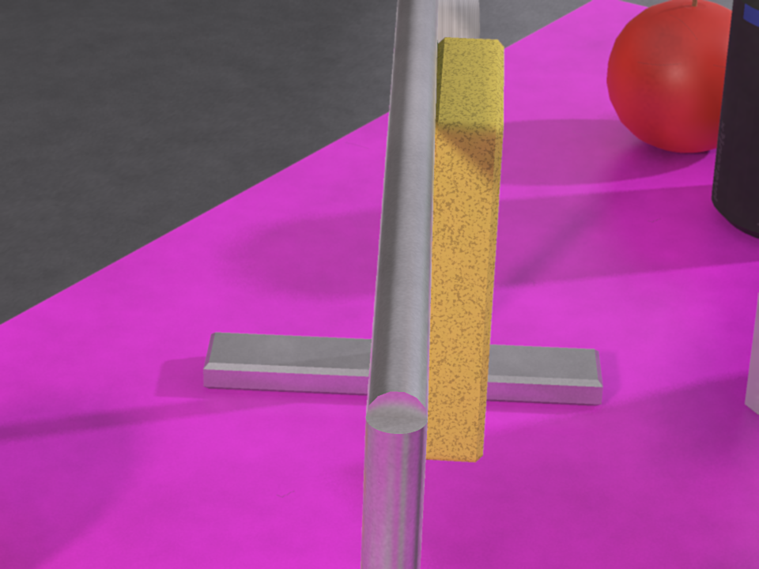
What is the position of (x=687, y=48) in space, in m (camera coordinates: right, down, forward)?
(0.151, -0.116, 1.064)

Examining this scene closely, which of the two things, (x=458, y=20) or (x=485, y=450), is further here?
(x=485, y=450)

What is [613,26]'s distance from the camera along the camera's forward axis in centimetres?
127.6

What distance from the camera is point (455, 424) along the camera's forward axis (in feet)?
2.022

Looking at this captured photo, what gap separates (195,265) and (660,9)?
11.06 inches

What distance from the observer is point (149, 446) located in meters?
0.834

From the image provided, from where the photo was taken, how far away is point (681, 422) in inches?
34.01

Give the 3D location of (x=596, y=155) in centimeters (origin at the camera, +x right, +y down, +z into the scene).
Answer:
(11.0, -6.6, 110.3)

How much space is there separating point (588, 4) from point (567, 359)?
47.4cm

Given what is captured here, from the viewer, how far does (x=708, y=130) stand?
107.5 cm

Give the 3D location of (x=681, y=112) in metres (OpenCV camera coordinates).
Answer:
(0.149, -0.085, 1.069)

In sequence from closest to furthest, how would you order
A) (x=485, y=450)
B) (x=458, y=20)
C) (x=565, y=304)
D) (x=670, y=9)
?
(x=458, y=20), (x=485, y=450), (x=565, y=304), (x=670, y=9)

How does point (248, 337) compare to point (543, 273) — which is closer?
point (248, 337)

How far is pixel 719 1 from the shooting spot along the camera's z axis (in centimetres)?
386.6

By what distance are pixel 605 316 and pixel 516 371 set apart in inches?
3.40

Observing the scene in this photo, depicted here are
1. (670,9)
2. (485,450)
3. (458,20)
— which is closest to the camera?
(458,20)

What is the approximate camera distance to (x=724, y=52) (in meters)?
1.065

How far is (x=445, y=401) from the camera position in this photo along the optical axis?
0.613m

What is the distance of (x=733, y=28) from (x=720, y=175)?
72mm

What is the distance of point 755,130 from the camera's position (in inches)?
39.13

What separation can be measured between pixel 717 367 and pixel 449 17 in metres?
0.287
